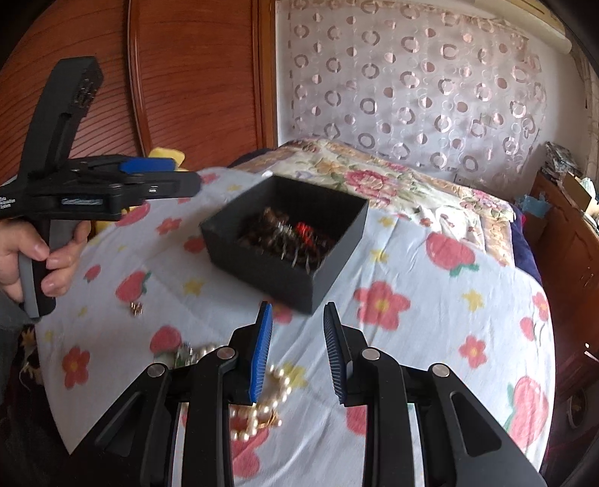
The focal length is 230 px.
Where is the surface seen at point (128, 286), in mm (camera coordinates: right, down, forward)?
(-204, 49, 219)

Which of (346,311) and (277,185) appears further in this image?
(277,185)

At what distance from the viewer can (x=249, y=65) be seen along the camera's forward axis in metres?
0.951

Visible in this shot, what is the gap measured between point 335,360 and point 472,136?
6.734 feet

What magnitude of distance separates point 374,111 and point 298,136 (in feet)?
2.626

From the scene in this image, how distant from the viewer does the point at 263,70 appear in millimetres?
1029

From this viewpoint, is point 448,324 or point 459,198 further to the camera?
point 459,198

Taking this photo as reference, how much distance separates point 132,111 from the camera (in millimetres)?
597

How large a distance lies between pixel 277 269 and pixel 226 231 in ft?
0.318

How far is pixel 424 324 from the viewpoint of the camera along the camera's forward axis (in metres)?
0.185

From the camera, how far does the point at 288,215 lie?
11.70 inches

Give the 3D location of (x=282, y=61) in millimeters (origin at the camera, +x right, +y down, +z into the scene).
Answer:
(-155, -1729, 1712)

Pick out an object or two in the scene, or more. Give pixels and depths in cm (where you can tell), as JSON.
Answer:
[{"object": "pearl necklace", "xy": [261, 405]}, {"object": "cloth", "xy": [431, 337], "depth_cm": 17.4}]

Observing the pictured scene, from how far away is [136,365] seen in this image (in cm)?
14.9

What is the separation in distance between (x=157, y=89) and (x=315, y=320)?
0.956 m

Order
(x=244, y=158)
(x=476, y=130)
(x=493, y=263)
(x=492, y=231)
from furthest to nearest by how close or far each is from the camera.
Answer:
(x=476, y=130)
(x=244, y=158)
(x=492, y=231)
(x=493, y=263)

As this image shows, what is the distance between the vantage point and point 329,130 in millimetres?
1969

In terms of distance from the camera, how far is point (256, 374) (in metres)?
0.068
